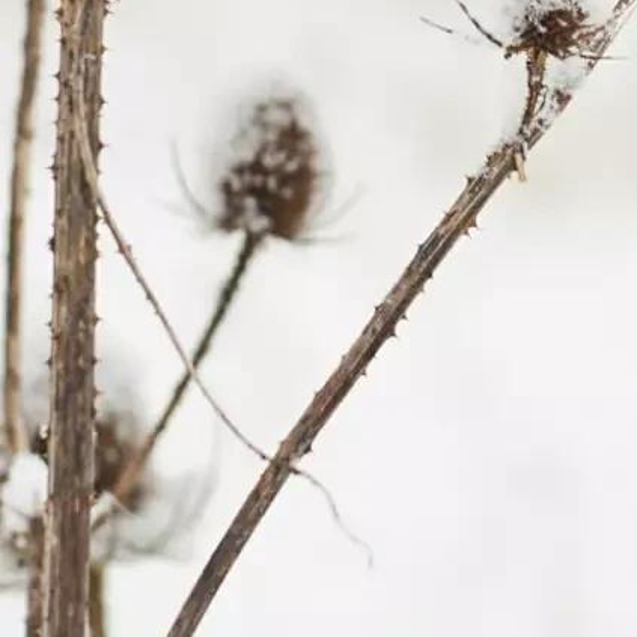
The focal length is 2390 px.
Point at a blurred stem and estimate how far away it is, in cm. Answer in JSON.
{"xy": [196, 362], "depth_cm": 82.8}
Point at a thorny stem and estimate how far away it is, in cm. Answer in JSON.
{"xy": [350, 377], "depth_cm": 61.8}
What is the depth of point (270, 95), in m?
0.986
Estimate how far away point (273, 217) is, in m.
0.942
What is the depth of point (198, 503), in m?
0.890
